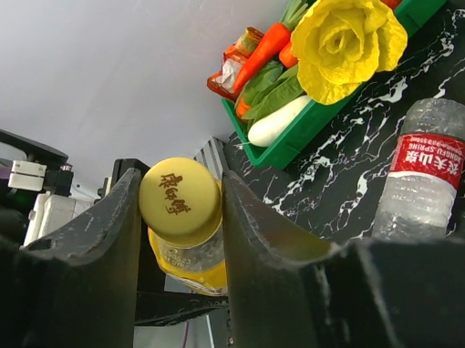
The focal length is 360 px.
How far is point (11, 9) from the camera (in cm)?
64.5
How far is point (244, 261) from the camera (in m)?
0.09
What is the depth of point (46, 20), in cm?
66.4
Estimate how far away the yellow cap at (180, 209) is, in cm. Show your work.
Physical span ≈ 3.3 cm
Edges: (180, 158), (180, 246)
Span in pixels = 246 − 158 = 88 px
Depth = focal length × physical span ÷ span in pixels = 360 × 3.3 ÷ 88 = 13.5 cm
